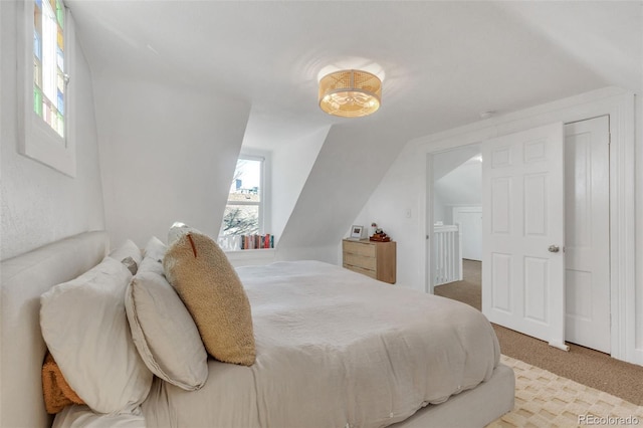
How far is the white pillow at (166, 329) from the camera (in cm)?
88.5
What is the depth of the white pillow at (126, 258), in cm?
169.0
